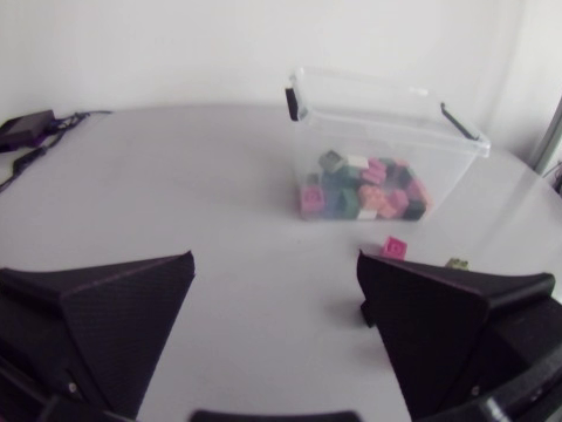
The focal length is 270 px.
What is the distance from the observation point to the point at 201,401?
0.686 feet

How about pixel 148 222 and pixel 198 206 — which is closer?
pixel 148 222

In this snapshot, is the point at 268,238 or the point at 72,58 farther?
the point at 72,58

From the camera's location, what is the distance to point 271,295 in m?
0.306

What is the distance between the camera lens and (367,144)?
0.281 metres

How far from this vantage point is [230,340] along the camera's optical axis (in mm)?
261

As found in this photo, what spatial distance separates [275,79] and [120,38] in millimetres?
419

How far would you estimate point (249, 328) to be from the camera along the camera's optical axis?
0.900ft

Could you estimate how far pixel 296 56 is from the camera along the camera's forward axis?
57.4cm

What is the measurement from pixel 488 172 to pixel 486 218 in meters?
0.234

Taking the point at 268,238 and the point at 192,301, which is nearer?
the point at 192,301

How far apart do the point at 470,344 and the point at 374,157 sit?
0.918 ft

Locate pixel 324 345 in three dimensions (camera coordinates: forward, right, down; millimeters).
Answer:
(268, 49, 150)

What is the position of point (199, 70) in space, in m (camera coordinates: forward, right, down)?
(0.565, -0.200, -0.341)

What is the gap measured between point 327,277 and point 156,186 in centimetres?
30.6

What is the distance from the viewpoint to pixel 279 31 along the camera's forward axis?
0.519 metres

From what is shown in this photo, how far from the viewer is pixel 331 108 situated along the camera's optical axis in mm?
411
